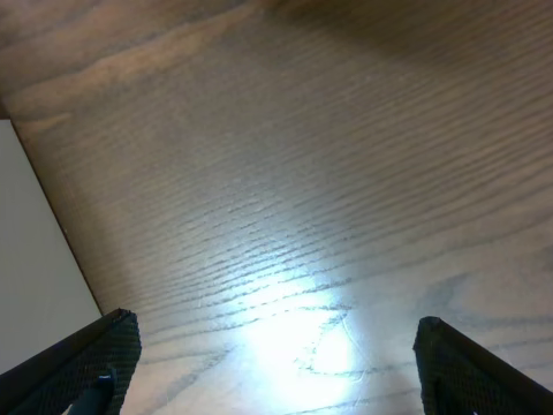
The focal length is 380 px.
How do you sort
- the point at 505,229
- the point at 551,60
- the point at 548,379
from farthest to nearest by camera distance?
the point at 548,379, the point at 505,229, the point at 551,60

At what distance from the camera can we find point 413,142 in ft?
0.69

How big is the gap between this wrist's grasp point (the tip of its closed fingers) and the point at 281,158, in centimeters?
14.0

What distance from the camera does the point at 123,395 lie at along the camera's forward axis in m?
0.09

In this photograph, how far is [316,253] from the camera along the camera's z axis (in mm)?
232

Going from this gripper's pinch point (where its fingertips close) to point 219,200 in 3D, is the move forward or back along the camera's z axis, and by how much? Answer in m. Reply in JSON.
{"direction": "forward", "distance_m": 0.134}

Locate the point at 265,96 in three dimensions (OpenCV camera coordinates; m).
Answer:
(-0.006, -0.063, 0.212)

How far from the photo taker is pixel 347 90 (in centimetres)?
20.7

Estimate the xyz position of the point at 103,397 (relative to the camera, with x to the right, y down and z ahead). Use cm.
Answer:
(-3.8, 4.2, 8.2)

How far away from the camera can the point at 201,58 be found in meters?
0.21

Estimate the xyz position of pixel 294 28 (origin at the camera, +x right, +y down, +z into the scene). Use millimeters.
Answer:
(10, -97, 202)

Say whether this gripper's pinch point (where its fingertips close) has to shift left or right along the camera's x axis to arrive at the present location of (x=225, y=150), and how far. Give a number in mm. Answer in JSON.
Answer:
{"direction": "left", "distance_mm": 30}

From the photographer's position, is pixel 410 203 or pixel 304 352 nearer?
pixel 410 203

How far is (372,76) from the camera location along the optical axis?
20.5 centimetres

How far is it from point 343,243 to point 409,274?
4.5cm

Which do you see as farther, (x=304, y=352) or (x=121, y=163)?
(x=304, y=352)

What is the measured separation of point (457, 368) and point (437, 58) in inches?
6.91

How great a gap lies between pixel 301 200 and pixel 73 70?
155 millimetres

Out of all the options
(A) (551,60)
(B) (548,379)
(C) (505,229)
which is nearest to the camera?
(A) (551,60)

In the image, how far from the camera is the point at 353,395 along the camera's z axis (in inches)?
10.06

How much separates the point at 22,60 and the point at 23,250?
11.2 centimetres

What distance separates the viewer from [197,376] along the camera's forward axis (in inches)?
10.32

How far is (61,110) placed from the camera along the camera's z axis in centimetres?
22.4

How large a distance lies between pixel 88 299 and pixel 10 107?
12.9cm

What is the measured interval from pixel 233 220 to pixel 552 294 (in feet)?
0.65

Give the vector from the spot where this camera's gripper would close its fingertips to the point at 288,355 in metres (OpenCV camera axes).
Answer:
(0.009, 0.065, 0.157)
